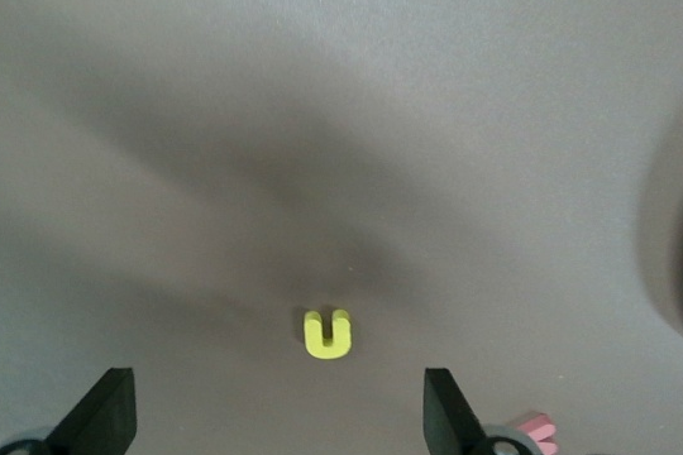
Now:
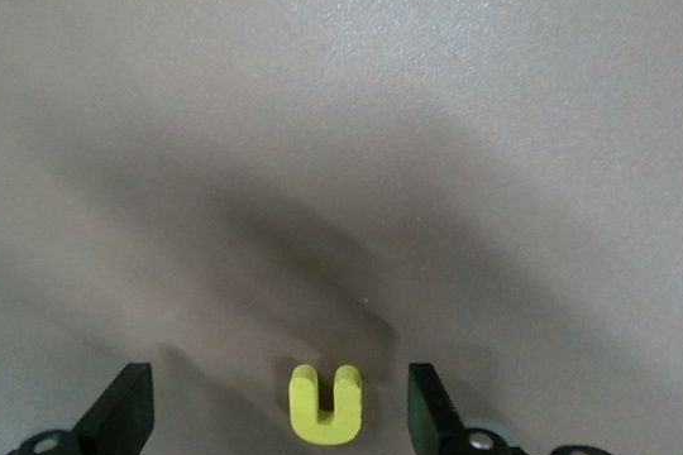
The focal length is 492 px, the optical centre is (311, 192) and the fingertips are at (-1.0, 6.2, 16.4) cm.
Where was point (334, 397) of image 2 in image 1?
[333, 329]
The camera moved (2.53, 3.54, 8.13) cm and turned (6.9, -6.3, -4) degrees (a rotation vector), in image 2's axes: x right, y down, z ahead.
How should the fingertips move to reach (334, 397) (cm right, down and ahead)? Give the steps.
Match in image 1: (333, 329)
Lens distortion: small
Without the rotation = (333, 329) rotated by (-6.9, 6.3, 4) degrees = (378, 400)
Shift in x = 378 − 334 = 44 px
Pixels from centre = 378 − 311 = 67 px
Depth = (focal length × move right − pixels from centre × move ahead) ÷ shift = (492 × 2.53 − 67 × 8.13) ÷ 44 = (1244.76 − 544.71) ÷ 44 = 700.05 ÷ 44 = 15.9 cm
Right of the camera = (x − centre x) × depth ÷ focal length = (334 − 311) × 15.9 ÷ 492 = 0.7 cm
Down from the camera = (y − centre y) × depth ÷ focal length = (397 − 192) × 15.9 ÷ 492 = 6.6 cm
From the fingertips = (right, down, depth) − fingertips = (0.7, 6.6, 15.9) − (-1.0, 6.2, 16.4) = (1.7, 0.4, -0.5) cm
Would closing now pinch that exact spot? yes
